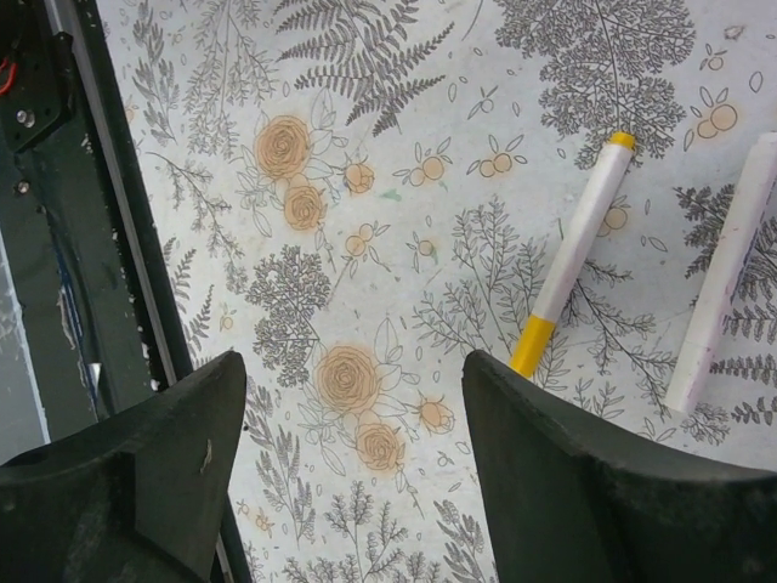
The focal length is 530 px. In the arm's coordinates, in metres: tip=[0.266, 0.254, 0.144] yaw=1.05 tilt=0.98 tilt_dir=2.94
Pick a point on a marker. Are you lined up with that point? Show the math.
Marker: pixel (767, 157)
Going straight down, the gripper lands at: (468, 339)
Offset right in the picture: about 0.128 m
Offset up in the picture: about 0.078 m
Picture right, in the arm's axes = (cos(yaw), sin(yaw)) = (cos(1.05), sin(1.05)) = (0.498, 0.867)
Picture up, in the arm's axes = (-sin(yaw), cos(yaw)) = (-0.867, 0.498)
Move = offset right * picture right + offset up * picture up = 0.128 * (0.498, 0.867) + 0.078 * (-0.867, 0.498) = (-0.004, 0.150) m
Goal = tip + move = (0.266, 0.254) + (-0.004, 0.150) = (0.262, 0.404) m
Distance to move = sqrt((-0.004)^2 + 0.150^2) = 0.150 m
Lined up (within 0.02 m)? 0.150 >= 0.02, so no
